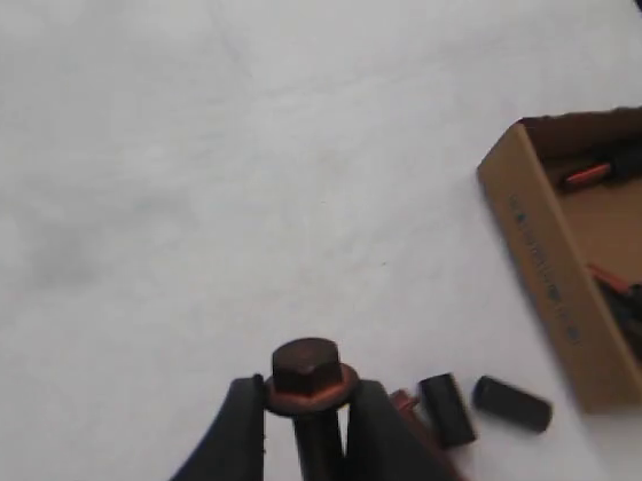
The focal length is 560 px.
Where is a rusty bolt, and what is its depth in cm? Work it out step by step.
Location: (306, 367)
Endpoints: (273, 367), (341, 367)
Size in the image = 341 - 273 = 68 px
Physical size: about 1.3 cm
Depth = focal length * physical size / size in the image = 560 * 1.3 / 68 = 10.7 cm
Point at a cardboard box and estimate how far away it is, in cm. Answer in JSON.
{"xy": [610, 226], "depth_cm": 32.8}
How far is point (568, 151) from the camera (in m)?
0.34
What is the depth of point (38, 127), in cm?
33.1
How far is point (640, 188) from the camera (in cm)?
33.9
